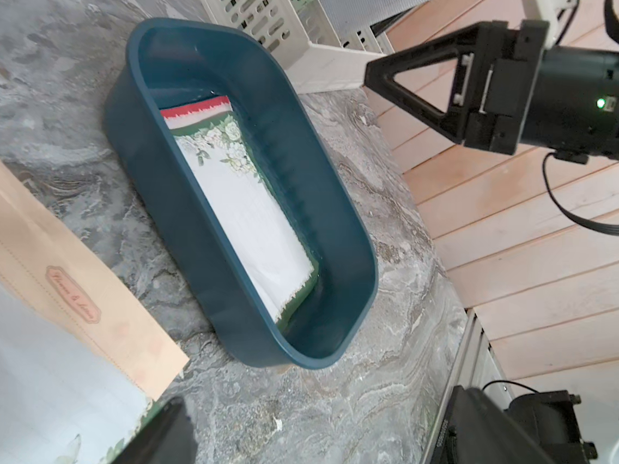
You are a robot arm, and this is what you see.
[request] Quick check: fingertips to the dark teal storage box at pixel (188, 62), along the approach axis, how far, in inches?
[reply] 9.8 inches
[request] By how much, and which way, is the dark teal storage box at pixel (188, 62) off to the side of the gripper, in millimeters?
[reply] left 111 millimeters
